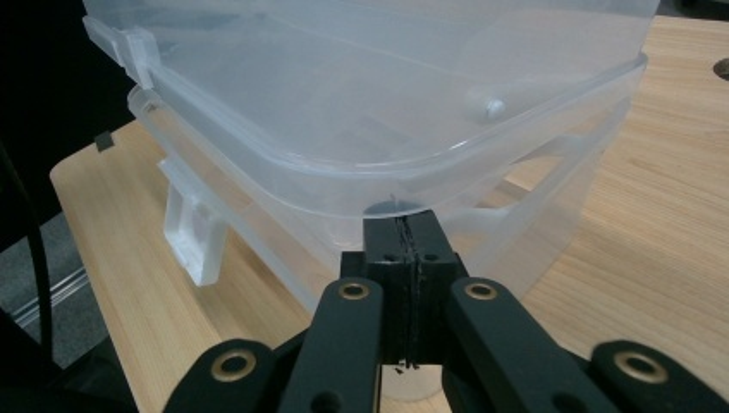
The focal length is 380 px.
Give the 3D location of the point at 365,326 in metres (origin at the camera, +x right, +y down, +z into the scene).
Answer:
(0.000, 0.020, 0.062)

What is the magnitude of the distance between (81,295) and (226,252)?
1.191 m

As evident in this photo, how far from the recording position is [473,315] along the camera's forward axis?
64 millimetres

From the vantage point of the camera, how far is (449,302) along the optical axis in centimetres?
7.2

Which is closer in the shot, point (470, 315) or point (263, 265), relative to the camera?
point (470, 315)

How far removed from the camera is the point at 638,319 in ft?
0.659

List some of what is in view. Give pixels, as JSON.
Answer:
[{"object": "box", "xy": [385, 104]}]

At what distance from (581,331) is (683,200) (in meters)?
0.124

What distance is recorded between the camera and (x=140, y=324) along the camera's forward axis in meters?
0.272

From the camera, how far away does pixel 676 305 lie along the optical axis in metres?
0.202

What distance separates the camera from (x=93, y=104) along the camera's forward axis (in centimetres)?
85.2

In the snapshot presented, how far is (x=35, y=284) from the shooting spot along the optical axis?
1.253 metres

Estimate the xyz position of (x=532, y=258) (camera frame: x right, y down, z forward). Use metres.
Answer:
(0.092, 0.029, 0.205)

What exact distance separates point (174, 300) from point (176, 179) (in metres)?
0.109

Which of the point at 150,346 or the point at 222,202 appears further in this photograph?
the point at 150,346

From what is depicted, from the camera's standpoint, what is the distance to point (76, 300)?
1159 mm

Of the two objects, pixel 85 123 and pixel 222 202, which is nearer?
pixel 222 202

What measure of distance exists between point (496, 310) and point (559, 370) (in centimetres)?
1.5
